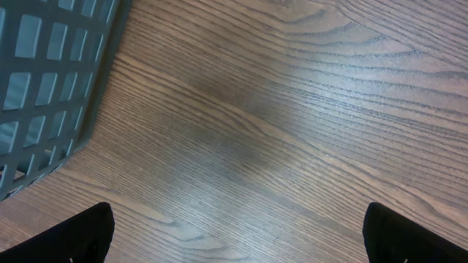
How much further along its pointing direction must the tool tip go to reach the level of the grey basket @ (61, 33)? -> 11 cm.
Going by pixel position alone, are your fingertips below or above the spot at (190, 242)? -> Above.
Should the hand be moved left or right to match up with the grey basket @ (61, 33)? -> Left.
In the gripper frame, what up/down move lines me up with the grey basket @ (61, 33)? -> 6 cm up.
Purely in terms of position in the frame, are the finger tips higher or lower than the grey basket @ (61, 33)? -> Lower.
